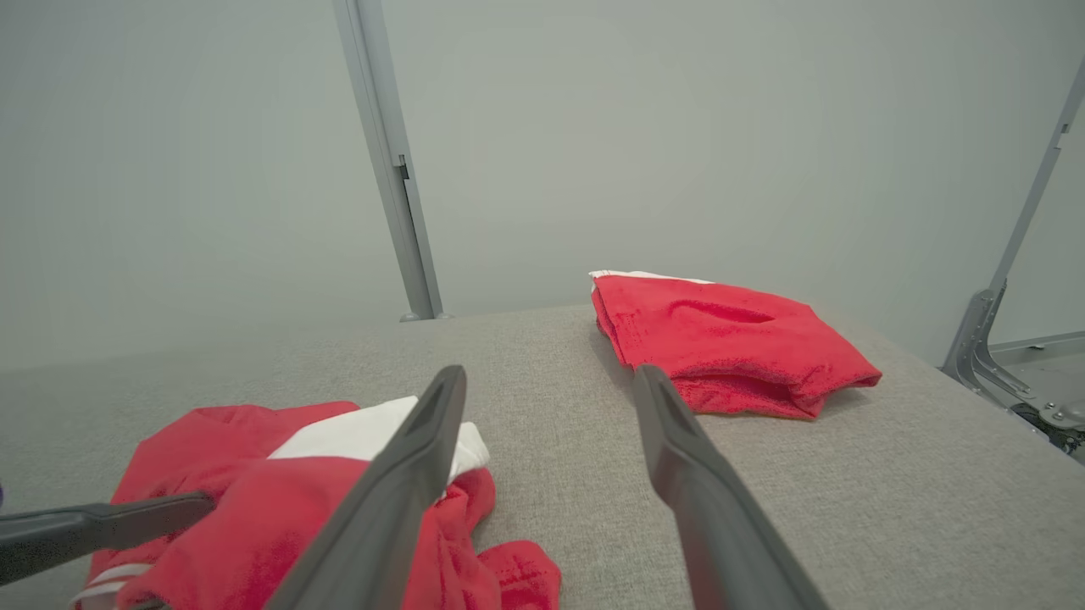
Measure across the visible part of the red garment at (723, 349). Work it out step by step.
Actual span ≈ 17.0 cm
Opposite edges: (607, 335), (876, 369)
Span in the image = √((876 - 607)² + (369 - 335)²) = 271 px
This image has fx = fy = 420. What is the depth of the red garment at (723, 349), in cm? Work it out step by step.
Depth = focal length × actual span / span in the image = 420 × 17.0 / 271 = 26.3 cm
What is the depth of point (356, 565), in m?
0.058
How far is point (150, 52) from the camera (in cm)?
54.7
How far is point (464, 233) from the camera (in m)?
0.684
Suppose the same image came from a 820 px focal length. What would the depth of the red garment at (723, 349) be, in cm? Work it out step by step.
Depth = focal length × actual span / span in the image = 820 × 17.0 / 271 = 51.4 cm
